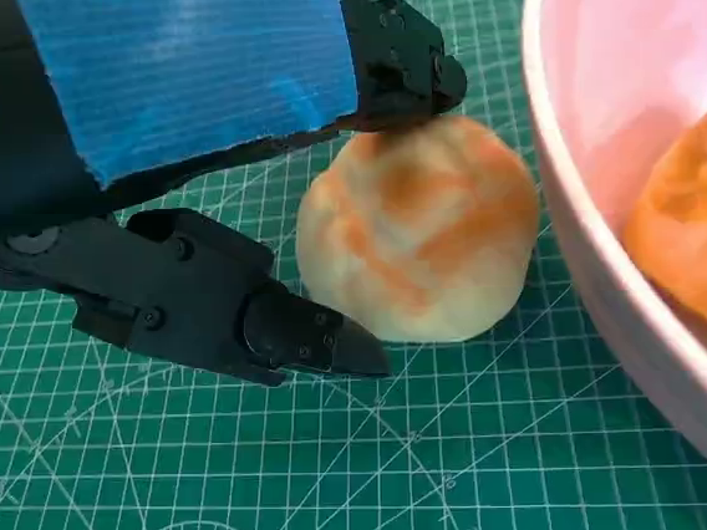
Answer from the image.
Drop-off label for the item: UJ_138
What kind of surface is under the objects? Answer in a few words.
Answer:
A green gridded cutting mat
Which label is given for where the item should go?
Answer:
The item should go to UJ_138.
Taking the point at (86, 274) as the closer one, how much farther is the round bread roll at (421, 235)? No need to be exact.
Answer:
6 centimeters
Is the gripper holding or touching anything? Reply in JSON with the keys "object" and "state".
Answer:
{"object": "pale round item with orange-brown markings, like a bread roll", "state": "between the gripper fingers, at or close to contact; a firm grip is not clear"}
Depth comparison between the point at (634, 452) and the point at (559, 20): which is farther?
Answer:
The point at (634, 452)
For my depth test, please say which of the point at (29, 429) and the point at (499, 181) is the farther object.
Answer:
The point at (29, 429)
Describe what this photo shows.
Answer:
A black gripper with blue tape on it has its fingers around a pale, round item with orange-brown markings that looks like a bread roll. To the right is part of a pink container with an orange item inside. Everything is seen from above a green surface marked with a grid.
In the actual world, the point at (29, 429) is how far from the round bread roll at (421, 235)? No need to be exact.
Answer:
16 centimeters
